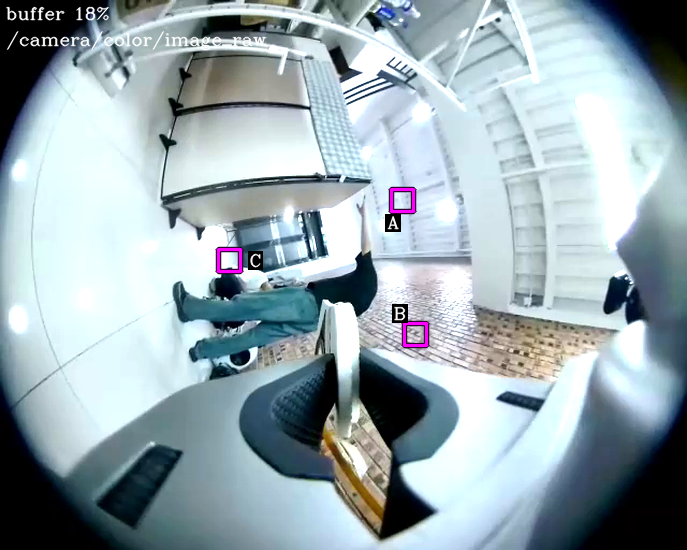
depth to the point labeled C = 3.1m
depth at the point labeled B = 1.3m
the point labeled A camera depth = 5.5m
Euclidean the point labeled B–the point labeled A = 5.4m
